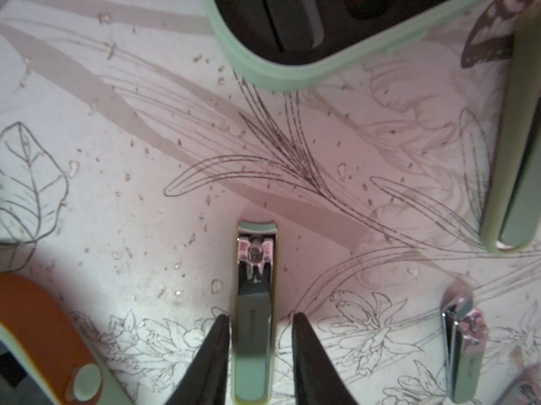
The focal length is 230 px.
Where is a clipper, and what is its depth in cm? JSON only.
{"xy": [255, 308], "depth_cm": 9.2}
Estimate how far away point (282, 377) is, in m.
0.110
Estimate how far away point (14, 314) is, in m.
0.083
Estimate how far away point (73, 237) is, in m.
0.093
